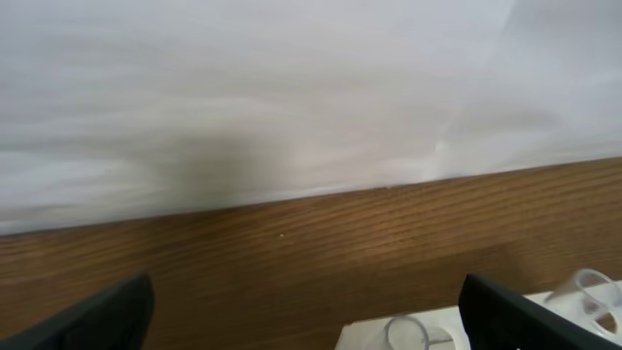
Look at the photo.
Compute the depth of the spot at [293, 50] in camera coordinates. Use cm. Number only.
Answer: 19.3
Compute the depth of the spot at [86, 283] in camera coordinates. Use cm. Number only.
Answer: 26.2
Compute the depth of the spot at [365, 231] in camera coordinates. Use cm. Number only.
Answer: 28.9
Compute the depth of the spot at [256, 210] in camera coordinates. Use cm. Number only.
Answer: 30.4
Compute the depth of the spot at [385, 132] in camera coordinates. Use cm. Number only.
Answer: 25.9
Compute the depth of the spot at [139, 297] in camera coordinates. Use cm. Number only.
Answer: 9.1
